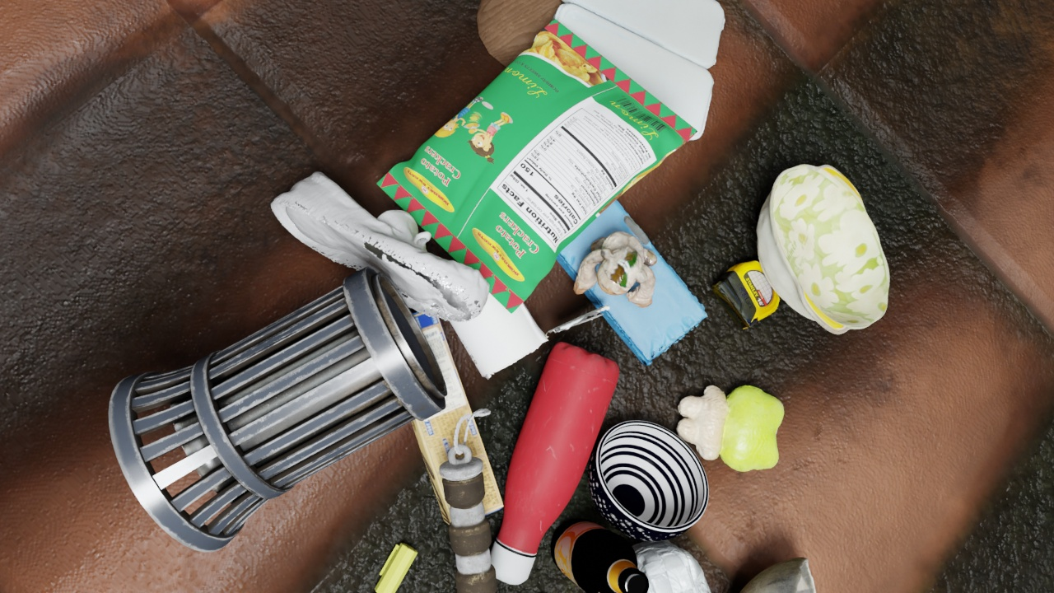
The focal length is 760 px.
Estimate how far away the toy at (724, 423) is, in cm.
80.7
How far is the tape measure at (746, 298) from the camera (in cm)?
83.7
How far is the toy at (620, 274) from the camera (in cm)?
73.8
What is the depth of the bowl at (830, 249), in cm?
82.5
